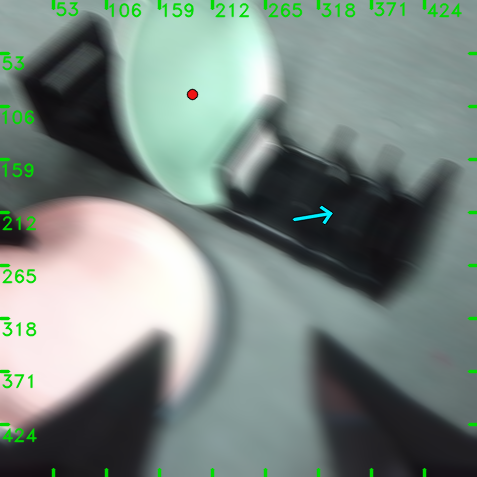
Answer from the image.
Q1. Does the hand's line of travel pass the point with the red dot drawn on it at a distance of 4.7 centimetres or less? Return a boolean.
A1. false

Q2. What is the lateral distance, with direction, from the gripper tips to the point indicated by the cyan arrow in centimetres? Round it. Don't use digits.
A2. right by nine centimetres

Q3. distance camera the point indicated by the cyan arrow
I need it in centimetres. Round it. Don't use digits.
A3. forty-four centimetres

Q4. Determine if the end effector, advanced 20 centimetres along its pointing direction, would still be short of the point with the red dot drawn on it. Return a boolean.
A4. true

